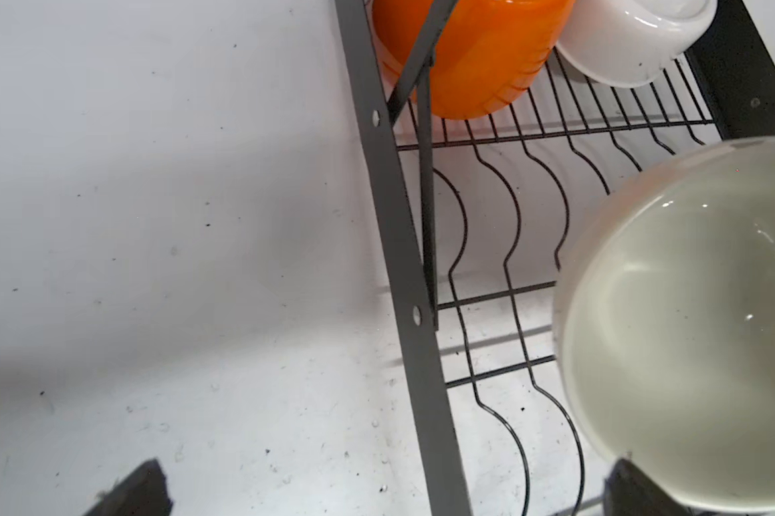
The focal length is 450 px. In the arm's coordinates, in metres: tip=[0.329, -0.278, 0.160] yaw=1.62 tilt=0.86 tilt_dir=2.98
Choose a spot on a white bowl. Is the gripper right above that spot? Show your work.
White bowl: pixel (731, 376)
Going straight down, the gripper lands at: (307, 441)
Gap right in the picture ≈ 0.147 m
Gap up in the picture ≈ 0.024 m
Picture right, in the arm's axes = (cos(yaw), sin(yaw)) = (cos(1.62), sin(1.62)) = (-0.049, 0.999)
Picture up, in the arm's axes = (-sin(yaw), cos(yaw)) = (-0.999, -0.049)
Move = gap right × picture right + gap up × picture up = 0.147 × (-0.049, 0.999) + 0.024 × (-0.999, -0.049) = (-0.031, 0.146) m
Target = tip + move = (0.329, -0.278) + (-0.031, 0.146) = (0.298, -0.132) m
Distance to move = √((-0.031)² + 0.146²) = 0.149 m
Lined up (within 0.02 m)? 0.149 ≥ 0.02, so no
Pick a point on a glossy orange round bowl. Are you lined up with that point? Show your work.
Glossy orange round bowl: pixel (513, 9)
Going straight down, the gripper lands at: (307, 441)
Gap right in the picture ≈ 0.079 m
Gap up in the picture ≈ 0.184 m
Picture right, in the arm's axes = (cos(yaw), sin(yaw)) = (cos(1.62), sin(1.62)) = (-0.049, 0.999)
Picture up, in the arm's axes = (-sin(yaw), cos(yaw)) = (-0.999, -0.049)
Move = gap right × picture right + gap up × picture up = 0.079 × (-0.049, 0.999) + 0.184 × (-0.999, -0.049) = (-0.188, 0.070) m
Target = tip + move = (0.329, -0.278) + (-0.188, 0.070) = (0.141, -0.208) m
Distance to move = √((-0.188)² + 0.070²) = 0.201 m
Lined up (within 0.02 m)? 0.201 ≥ 0.02, so no
